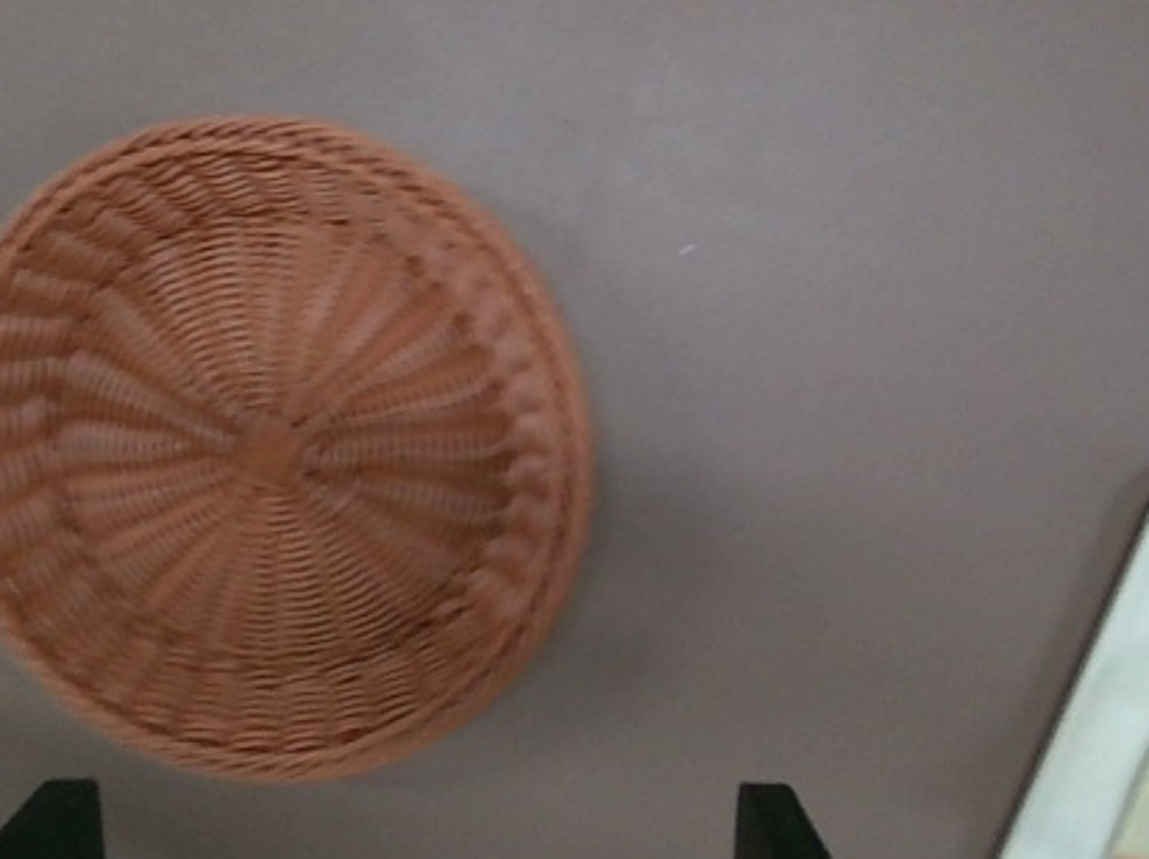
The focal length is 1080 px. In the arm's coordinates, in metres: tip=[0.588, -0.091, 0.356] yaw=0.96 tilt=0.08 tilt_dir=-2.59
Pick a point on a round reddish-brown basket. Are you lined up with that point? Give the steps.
Round reddish-brown basket: at (262, 446)
Going straight down, the gripper lands at: (528, 470)
Error right in the picture: about -0.126 m
Error up in the picture: about 0.009 m
Picture right, in the arm's axes = (cos(yaw), sin(yaw)) = (cos(0.96), sin(0.96)) = (0.574, 0.819)
Picture up, in the arm's axes = (-sin(yaw), cos(yaw)) = (-0.819, 0.574)
Move = error right * picture right + error up * picture up = -0.126 * (0.574, 0.819) + 0.009 * (-0.819, 0.574) = (-0.080, -0.098) m
New position = tip + move = (0.588, -0.091) + (-0.080, -0.098) = (0.508, -0.189) m
Distance to move = sqrt((-0.080)^2 + (-0.098)^2) = 0.127 m
Lined up (within 0.02 m)? 0.127 >= 0.02, so no
